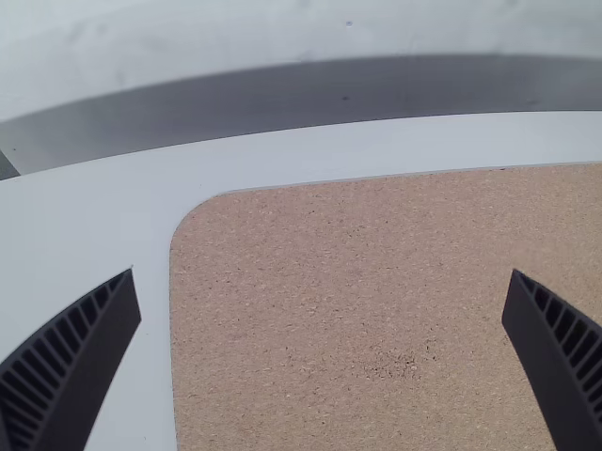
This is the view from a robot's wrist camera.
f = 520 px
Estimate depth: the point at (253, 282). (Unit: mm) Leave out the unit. 300
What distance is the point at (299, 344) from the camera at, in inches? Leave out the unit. 11.2
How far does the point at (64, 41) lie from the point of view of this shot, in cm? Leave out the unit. 54.8
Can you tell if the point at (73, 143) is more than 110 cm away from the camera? No
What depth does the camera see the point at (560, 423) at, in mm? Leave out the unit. 92
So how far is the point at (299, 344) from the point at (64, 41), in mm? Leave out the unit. 522
